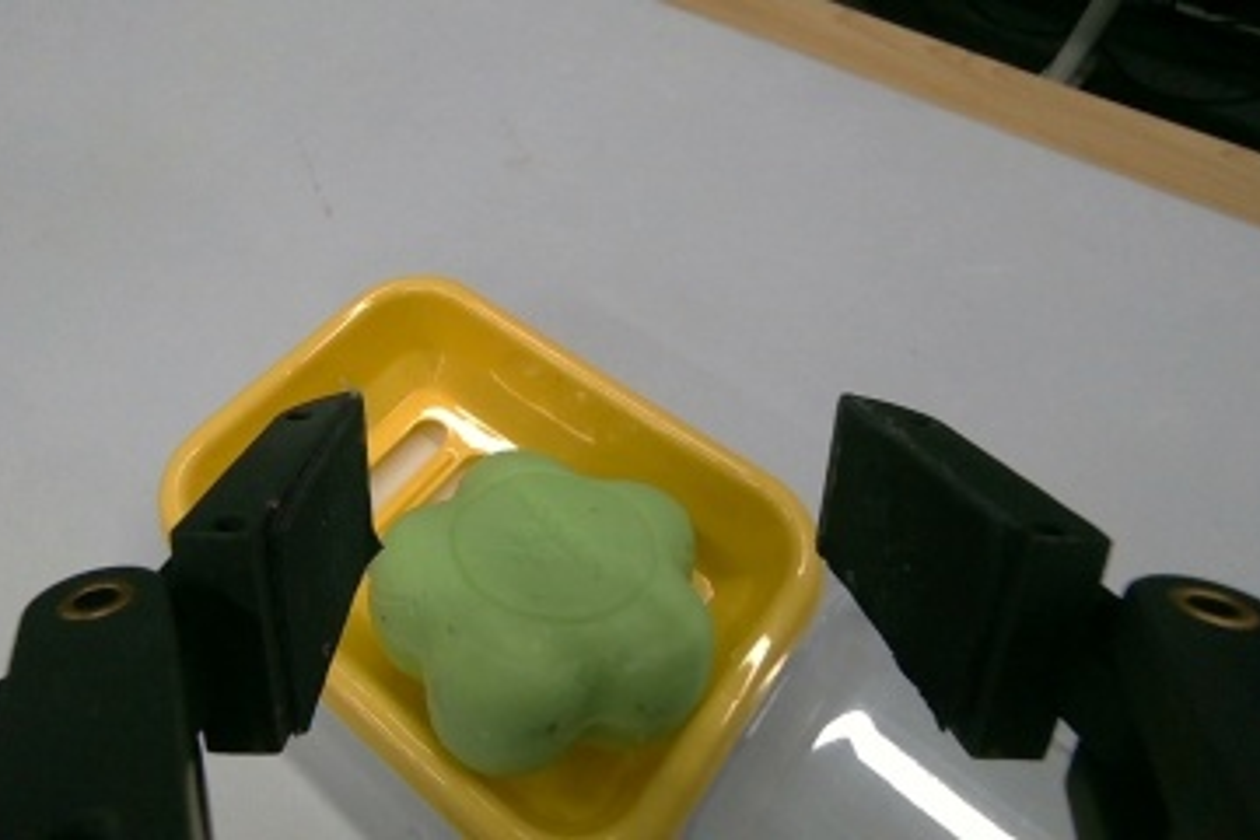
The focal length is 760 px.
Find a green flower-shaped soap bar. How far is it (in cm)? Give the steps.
Pixel: (540, 614)
Opposite edges: (386, 643), (692, 567)
Apparent size = √((692 − 386)² + (643 − 567)²) = 315 px
Real size ≈ 6.0 cm
Distance = focal length × real size ÷ apparent size = 760 × 6.0 ÷ 315 = 14.5 cm
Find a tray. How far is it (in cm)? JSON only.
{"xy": [474, 386], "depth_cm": 20.4}
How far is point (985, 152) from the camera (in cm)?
27.5
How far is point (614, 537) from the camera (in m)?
0.146
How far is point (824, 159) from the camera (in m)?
0.274
